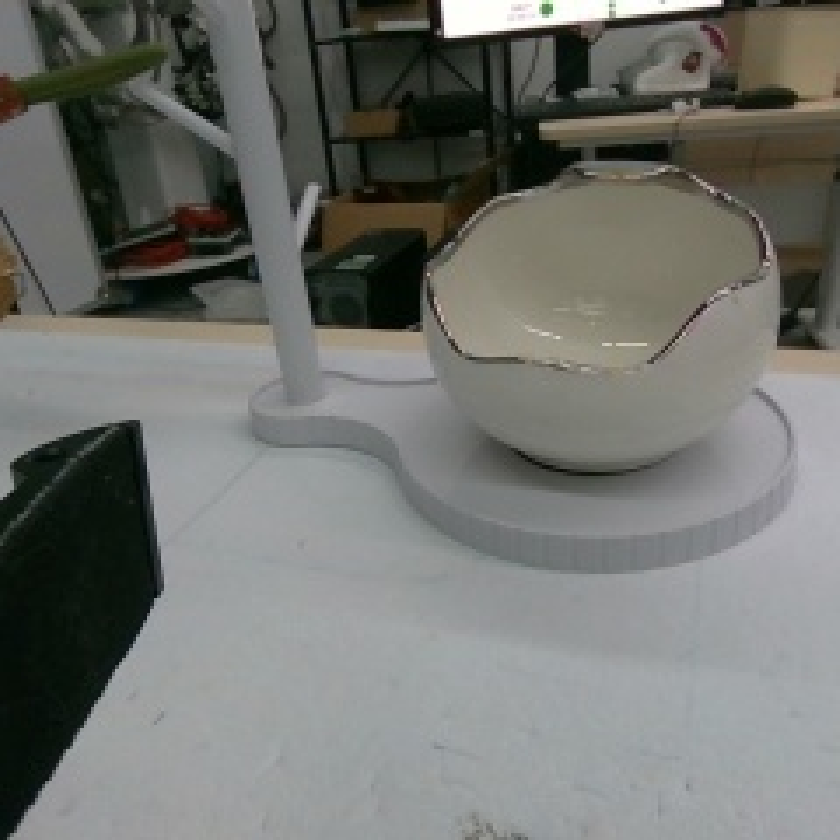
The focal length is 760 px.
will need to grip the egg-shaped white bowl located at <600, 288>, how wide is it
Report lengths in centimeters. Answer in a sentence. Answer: The egg-shaped white bowl located at <600, 288> measures 12.6 centimeters across.
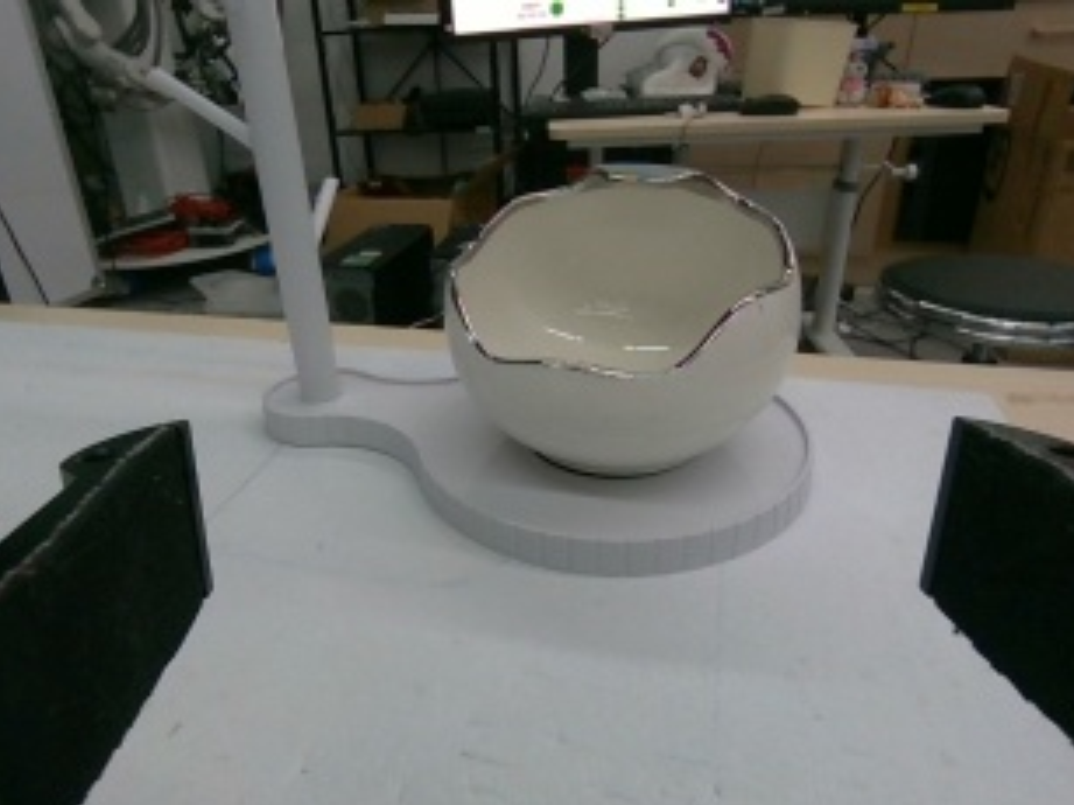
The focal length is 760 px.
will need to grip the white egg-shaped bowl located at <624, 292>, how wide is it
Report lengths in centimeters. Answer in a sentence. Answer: The white egg-shaped bowl located at <624, 292> measures 12.7 centimeters across.
